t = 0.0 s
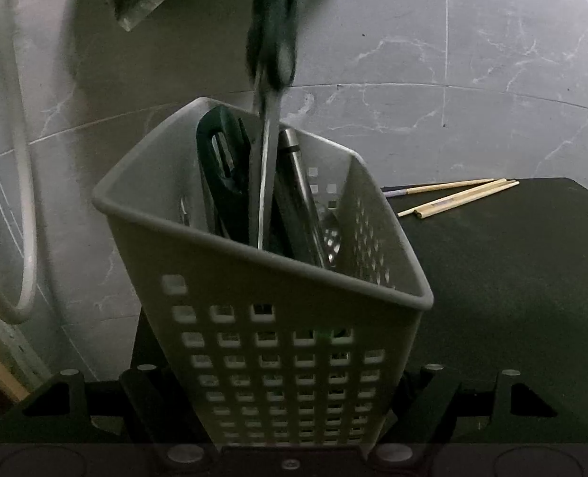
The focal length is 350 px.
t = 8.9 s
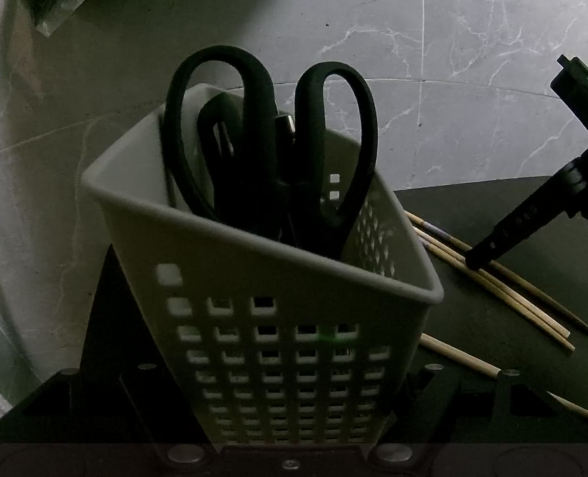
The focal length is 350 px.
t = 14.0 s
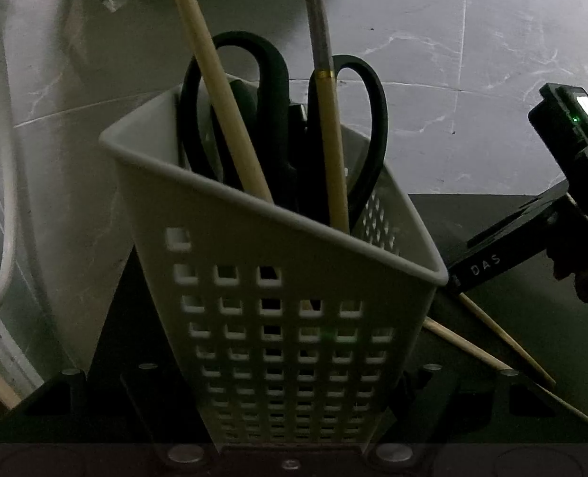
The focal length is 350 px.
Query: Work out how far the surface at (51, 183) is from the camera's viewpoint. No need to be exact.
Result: 37 centimetres
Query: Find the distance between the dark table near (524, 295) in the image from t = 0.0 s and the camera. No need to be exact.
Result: 28 centimetres
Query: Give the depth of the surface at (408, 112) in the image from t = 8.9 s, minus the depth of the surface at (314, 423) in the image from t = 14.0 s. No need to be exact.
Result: 28 centimetres
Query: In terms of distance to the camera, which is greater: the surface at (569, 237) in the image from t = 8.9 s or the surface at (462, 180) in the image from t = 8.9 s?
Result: the surface at (462, 180) in the image from t = 8.9 s
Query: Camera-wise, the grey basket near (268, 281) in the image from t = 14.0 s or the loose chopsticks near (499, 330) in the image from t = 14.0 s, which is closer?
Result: the grey basket
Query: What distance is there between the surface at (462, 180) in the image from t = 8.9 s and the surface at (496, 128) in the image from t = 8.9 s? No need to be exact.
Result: 9 centimetres
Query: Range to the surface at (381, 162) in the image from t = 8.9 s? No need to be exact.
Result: 41 centimetres
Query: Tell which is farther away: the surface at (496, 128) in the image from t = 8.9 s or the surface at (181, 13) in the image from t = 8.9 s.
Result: the surface at (496, 128) in the image from t = 8.9 s
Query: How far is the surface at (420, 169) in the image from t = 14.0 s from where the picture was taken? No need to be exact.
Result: 43 centimetres
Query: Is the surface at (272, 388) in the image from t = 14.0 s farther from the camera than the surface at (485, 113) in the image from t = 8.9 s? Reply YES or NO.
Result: NO
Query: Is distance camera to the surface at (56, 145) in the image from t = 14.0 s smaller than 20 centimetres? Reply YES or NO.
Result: NO
